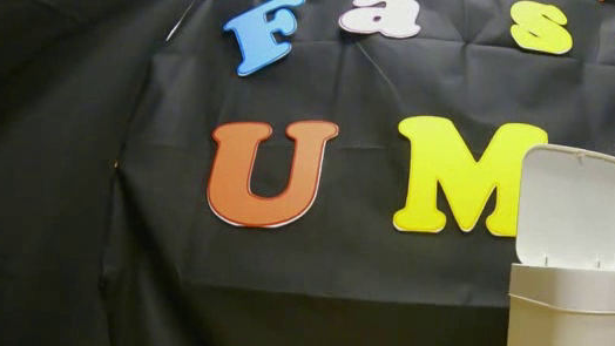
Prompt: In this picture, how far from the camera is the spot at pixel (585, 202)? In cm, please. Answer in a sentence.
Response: Measured from the camera, the spot at pixel (585, 202) is 43.0cm away.

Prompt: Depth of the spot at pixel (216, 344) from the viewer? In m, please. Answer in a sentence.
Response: The spot at pixel (216, 344) lies at roughly 0.752m from the camera.

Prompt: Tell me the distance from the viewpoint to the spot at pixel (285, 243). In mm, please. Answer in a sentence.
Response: The spot at pixel (285, 243) sits 807mm from the camera.

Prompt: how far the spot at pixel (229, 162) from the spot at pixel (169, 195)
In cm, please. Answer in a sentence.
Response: A straight line from the spot at pixel (229, 162) to the spot at pixel (169, 195) would be 17.5cm long.

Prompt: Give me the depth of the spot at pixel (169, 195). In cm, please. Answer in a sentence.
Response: From where the picture was taken, the spot at pixel (169, 195) is about 90.1cm away.

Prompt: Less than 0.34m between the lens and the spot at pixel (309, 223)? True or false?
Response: False

